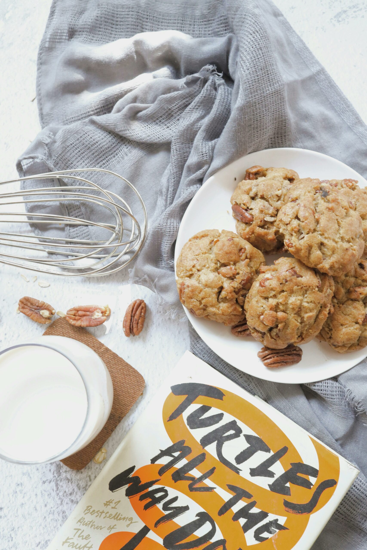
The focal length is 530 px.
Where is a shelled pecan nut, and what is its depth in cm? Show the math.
Location: (280, 356)
Edges: (258, 357), (301, 354)
Size in the image = sqrt((301 - 258)^2 + (357 - 354)^2) = 43 px
Actual size ≈ 3.1 cm
Distance from the camera = focal length * actual size / size in the image = 530 * 3.1 / 43 = 38.2 cm
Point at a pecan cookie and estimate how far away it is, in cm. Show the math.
Location: (217, 274)
Edges: (210, 318), (223, 230)
Size in the image = sqrt((223 - 210)^2 + (318 - 230)^2) = 89 px
Actual size ≈ 6.2 cm
Distance from the camera = focal length * actual size / size in the image = 530 * 6.2 / 89 = 36.9 cm
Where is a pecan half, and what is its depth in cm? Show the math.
Location: (87, 315)
Edges: (65, 318), (110, 313)
Size in the image = sqrt((110 - 65)^2 + (318 - 313)^2) = 45 px
Actual size ≈ 3.5 cm
Distance from the camera = focal length * actual size / size in the image = 530 * 3.5 / 45 = 41.2 cm
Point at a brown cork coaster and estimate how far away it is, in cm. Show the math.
Location: (120, 383)
Edges: (95, 455), (96, 338)
Size in the image = sqrt((96 - 95)^2 + (455 - 338)^2) = 117 px
Actual size ≈ 8.8 cm
Distance from the camera = focal length * actual size / size in the image = 530 * 8.8 / 117 = 39.9 cm
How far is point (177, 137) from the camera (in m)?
0.403
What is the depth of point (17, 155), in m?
0.437
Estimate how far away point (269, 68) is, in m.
0.379
